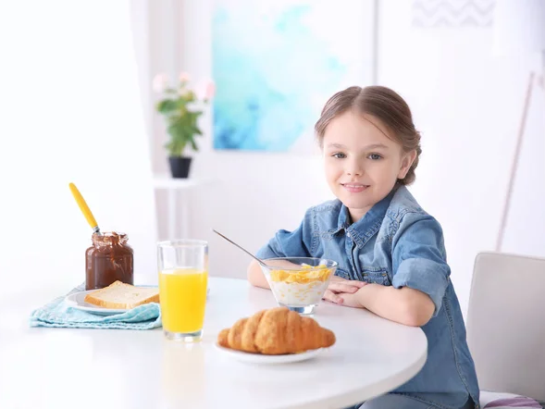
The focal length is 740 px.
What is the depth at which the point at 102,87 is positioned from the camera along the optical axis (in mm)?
2700

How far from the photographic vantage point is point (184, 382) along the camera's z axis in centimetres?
86

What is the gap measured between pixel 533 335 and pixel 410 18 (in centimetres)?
238

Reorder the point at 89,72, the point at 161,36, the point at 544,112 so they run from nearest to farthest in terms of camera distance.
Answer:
the point at 89,72 < the point at 544,112 < the point at 161,36

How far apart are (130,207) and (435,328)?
5.95ft

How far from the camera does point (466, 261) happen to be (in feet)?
11.6

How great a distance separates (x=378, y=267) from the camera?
1.35 metres

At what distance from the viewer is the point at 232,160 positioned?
4031 mm

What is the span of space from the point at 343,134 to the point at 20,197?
1193 millimetres

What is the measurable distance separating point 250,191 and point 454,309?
2.71 meters

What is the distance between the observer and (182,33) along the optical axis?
4.07 meters

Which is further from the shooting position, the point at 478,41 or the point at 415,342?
the point at 478,41

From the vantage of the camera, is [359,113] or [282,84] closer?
[359,113]

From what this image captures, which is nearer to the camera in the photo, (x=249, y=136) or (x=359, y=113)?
(x=359, y=113)

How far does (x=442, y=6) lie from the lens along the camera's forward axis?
3.48 meters

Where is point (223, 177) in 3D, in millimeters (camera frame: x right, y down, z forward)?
(-270, -150, 4067)

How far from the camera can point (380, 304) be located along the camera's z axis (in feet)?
3.86

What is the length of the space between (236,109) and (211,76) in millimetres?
242

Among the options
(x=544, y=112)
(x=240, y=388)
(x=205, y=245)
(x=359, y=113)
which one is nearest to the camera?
(x=240, y=388)

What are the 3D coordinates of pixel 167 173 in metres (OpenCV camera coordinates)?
(-0.58, -0.17, 4.09)

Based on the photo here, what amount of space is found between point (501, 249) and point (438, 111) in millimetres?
724

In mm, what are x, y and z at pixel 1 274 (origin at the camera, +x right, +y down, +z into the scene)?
(-769, 198, 2098)

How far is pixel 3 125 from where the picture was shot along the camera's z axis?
6.98 ft
